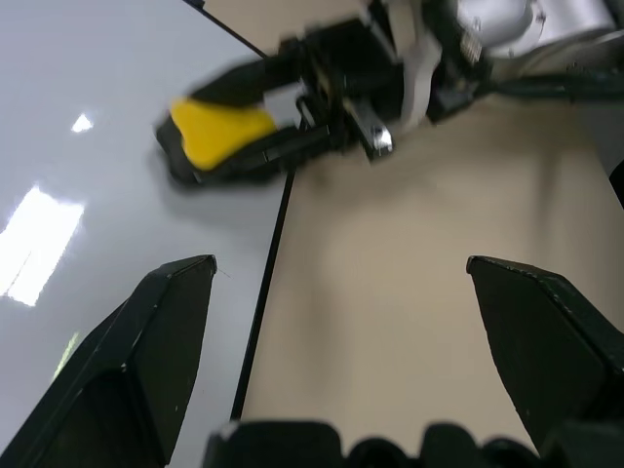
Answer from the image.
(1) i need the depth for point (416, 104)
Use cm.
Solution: 18.5 centimetres
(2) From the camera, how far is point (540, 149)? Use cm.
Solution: 27.4 centimetres
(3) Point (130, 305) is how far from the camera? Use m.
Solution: 0.070 metres
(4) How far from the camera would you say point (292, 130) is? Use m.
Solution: 0.195 metres
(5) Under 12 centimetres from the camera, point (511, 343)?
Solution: yes
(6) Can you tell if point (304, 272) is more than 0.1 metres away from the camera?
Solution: yes
